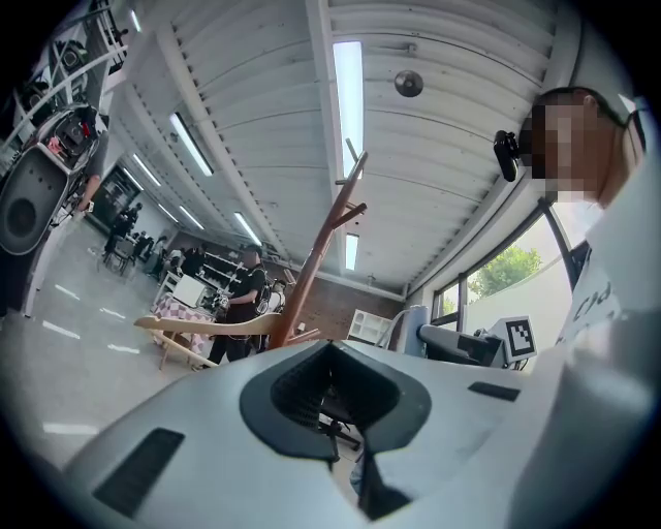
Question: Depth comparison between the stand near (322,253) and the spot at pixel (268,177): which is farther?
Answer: The spot at pixel (268,177).

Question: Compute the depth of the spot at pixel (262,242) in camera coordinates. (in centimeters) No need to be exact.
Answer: 445 cm.

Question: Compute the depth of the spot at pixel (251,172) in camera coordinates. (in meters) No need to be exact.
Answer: 2.34 m.

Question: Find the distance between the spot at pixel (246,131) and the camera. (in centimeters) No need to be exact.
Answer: 165 cm.

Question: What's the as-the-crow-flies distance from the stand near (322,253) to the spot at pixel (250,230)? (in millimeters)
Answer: 3785 mm.

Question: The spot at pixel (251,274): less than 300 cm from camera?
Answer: Yes.

